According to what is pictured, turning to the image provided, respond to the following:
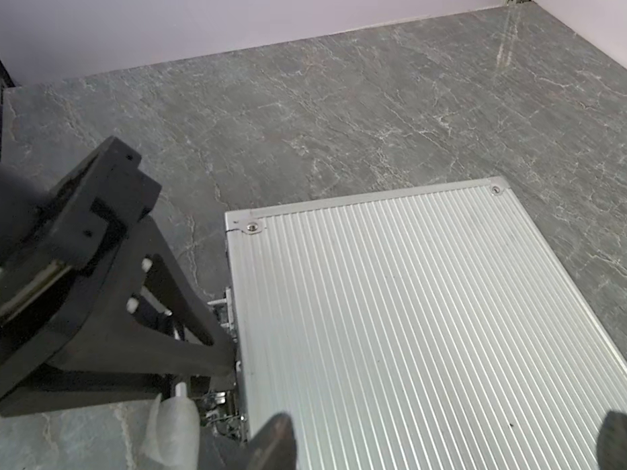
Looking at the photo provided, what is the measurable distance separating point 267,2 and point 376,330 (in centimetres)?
44.5

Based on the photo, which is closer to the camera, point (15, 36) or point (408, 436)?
point (408, 436)

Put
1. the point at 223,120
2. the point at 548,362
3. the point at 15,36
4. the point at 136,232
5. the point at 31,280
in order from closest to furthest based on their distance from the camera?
the point at 31,280 → the point at 136,232 → the point at 548,362 → the point at 223,120 → the point at 15,36

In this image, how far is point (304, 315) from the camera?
0.34 metres

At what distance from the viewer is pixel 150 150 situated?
47.6cm

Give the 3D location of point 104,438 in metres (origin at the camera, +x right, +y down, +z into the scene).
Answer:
(-0.112, 0.107, 0.319)

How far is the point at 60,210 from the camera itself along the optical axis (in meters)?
0.19

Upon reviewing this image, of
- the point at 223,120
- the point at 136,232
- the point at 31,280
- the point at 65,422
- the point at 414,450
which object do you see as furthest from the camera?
the point at 223,120

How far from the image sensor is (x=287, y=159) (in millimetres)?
458

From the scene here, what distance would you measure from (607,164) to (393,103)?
0.820ft

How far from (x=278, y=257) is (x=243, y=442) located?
121 mm

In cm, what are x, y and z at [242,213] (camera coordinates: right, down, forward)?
(-5.2, -1.9, 40.5)

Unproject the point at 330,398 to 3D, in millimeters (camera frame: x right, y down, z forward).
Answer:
(15, 94, 302)

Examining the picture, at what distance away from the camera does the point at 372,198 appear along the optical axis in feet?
1.36

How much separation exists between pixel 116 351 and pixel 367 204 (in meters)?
0.24

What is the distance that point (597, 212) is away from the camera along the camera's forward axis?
38.6cm

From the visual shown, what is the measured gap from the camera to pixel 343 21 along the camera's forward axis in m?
0.64

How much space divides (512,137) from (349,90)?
0.20 m

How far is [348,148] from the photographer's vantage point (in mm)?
463

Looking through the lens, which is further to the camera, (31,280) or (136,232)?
(136,232)

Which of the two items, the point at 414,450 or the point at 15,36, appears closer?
the point at 414,450

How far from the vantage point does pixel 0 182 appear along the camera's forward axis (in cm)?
19.4

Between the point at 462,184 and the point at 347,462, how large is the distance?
0.25 meters
